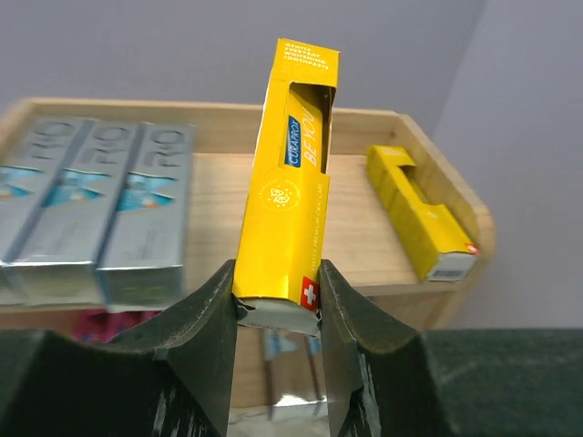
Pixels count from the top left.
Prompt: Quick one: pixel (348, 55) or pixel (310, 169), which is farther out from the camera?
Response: Pixel (348, 55)

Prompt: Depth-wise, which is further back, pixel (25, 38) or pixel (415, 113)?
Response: Pixel (415, 113)

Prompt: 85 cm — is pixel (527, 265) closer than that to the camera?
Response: Yes

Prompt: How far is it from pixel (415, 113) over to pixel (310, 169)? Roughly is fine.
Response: 46 cm

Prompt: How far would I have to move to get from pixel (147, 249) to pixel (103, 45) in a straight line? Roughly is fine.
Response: 36 cm

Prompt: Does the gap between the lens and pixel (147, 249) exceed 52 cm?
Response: No

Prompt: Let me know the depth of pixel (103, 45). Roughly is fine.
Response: 45 cm

